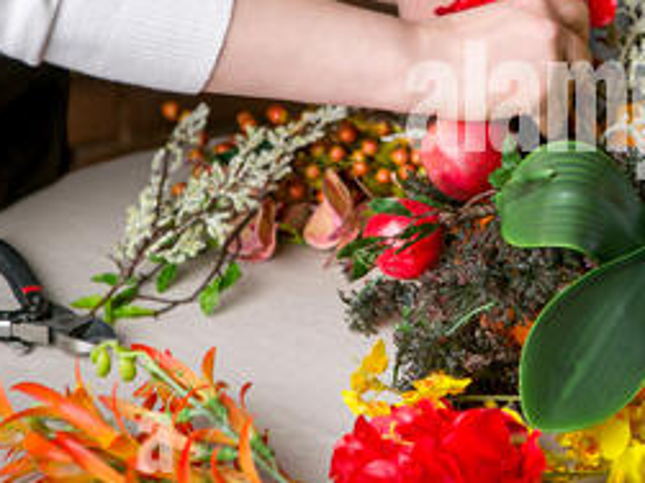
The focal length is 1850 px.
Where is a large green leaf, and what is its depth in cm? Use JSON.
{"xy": [594, 345], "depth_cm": 113.6}
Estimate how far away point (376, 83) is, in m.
1.27
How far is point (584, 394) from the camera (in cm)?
112.7
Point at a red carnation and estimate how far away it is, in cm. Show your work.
Location: (438, 458)
Edges: (332, 458), (543, 456)
Size in the image = √((543 − 332)² + (458 − 456)²) = 211 px
True size ≈ 12.1 cm
Depth = focal length × true size / size in the image = 1850 × 12.1 / 211 = 106.1 cm
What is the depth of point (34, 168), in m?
1.59
